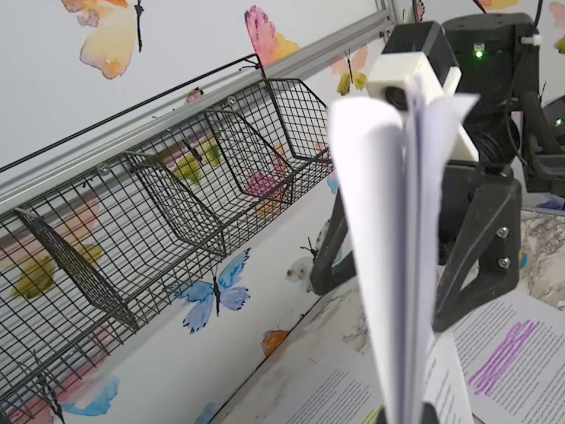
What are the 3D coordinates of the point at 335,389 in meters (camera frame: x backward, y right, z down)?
(-0.607, 0.085, 0.249)

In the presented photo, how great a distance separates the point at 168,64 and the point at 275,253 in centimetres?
33.1

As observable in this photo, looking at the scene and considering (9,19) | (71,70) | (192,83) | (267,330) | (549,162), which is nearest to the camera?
(549,162)

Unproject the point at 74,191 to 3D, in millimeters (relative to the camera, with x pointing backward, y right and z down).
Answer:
(-535, -222, -23)

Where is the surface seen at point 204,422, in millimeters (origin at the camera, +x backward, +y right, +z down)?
(-693, -108, 307)

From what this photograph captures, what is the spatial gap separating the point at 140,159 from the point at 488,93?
0.448 metres

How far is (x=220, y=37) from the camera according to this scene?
61.8cm

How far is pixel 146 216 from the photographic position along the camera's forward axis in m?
0.584

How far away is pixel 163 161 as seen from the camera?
58.4cm

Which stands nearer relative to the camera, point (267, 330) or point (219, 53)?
point (219, 53)

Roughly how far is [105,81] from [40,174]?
0.398 feet

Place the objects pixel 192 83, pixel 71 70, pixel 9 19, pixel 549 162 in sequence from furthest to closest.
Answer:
pixel 192 83
pixel 71 70
pixel 9 19
pixel 549 162

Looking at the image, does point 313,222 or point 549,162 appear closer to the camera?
point 549,162

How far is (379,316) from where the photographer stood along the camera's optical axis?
85 millimetres

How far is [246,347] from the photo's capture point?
0.729 metres

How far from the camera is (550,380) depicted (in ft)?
1.520

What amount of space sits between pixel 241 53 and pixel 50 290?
374mm

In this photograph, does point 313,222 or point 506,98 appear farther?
point 313,222

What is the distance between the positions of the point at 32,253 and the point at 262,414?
35.2 cm

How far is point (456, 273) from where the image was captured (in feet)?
0.600

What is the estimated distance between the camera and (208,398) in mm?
692

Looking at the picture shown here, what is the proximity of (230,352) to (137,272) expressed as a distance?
214mm

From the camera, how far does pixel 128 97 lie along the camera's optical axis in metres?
0.562
